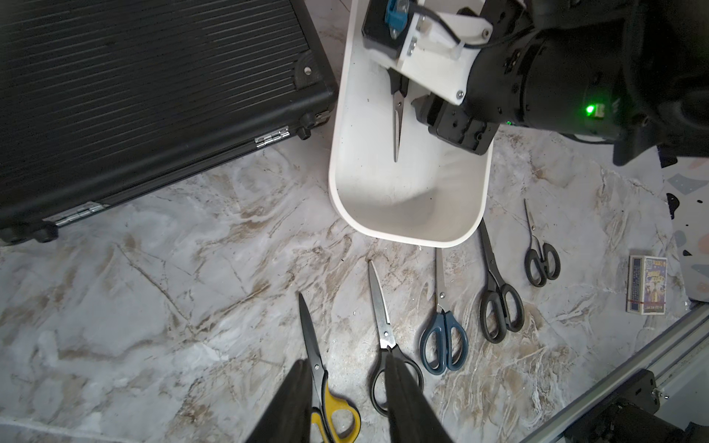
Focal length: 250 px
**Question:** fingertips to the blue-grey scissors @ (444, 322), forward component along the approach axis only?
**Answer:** About 6.3in.

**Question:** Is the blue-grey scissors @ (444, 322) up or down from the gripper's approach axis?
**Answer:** Down.

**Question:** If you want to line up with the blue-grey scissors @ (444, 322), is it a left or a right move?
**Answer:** Right.

